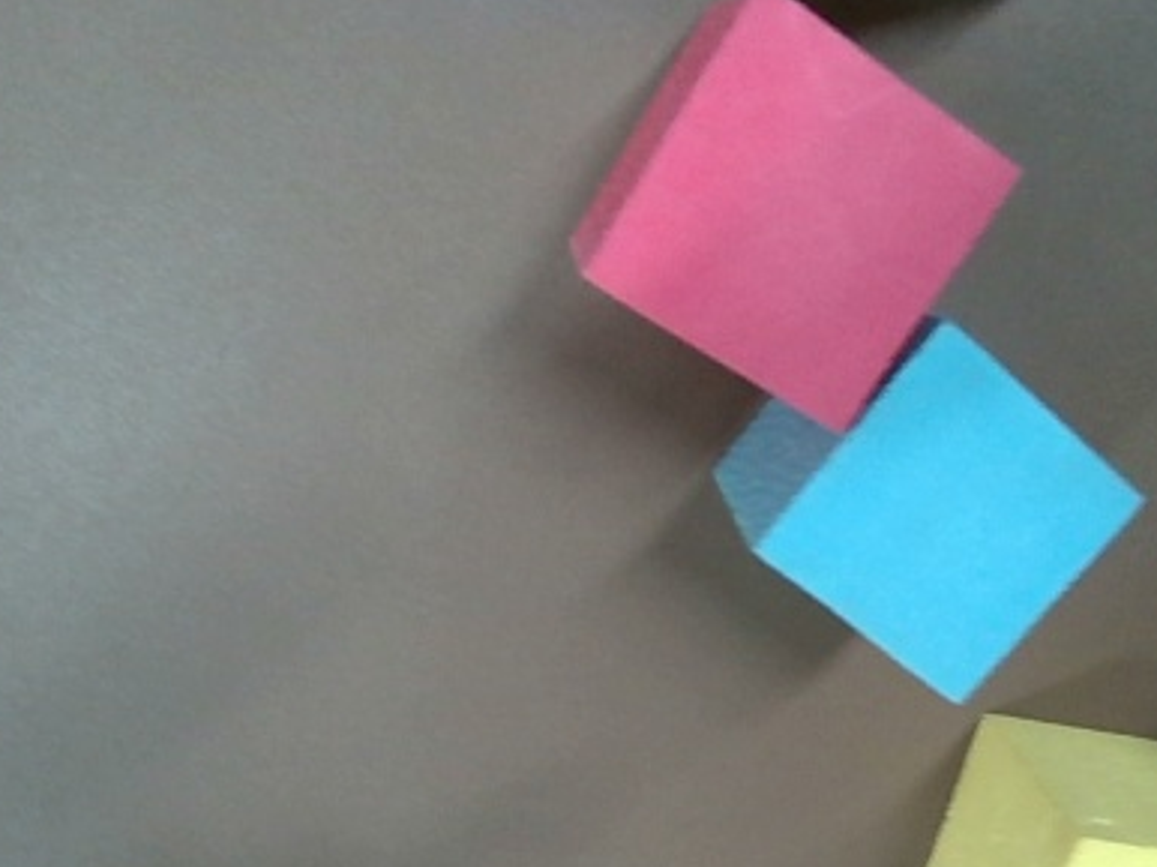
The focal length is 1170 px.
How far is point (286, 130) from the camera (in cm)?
25.1
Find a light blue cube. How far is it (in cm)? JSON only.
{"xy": [936, 520], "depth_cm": 23.9}
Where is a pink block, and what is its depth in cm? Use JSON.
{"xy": [789, 205], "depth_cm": 21.2}
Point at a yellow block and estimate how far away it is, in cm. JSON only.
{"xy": [1089, 865], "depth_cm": 27.2}
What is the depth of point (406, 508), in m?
0.28
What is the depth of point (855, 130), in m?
0.21
